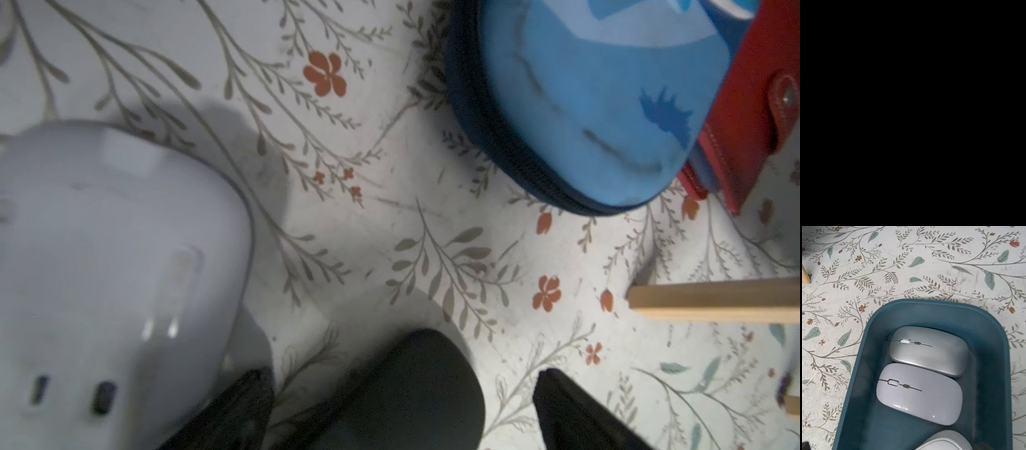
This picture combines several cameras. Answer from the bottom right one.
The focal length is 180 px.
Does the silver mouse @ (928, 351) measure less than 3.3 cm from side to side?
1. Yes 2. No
2
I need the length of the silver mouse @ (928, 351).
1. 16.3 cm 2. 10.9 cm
2
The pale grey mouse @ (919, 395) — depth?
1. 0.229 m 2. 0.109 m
1
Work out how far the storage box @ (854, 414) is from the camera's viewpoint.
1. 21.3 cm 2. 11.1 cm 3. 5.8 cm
1
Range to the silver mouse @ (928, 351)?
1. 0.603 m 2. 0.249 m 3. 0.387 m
2
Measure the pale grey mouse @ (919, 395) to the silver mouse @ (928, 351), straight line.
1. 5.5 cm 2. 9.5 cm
1
